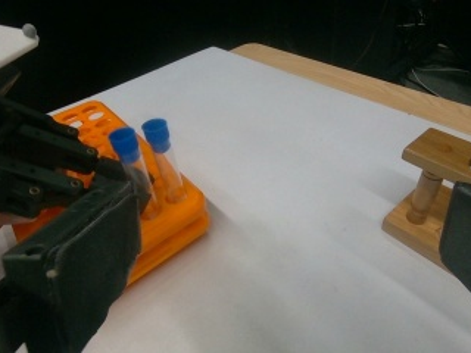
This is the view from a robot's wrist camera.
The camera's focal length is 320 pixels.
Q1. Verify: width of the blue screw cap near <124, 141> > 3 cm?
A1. no

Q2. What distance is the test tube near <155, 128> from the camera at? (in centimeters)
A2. 21

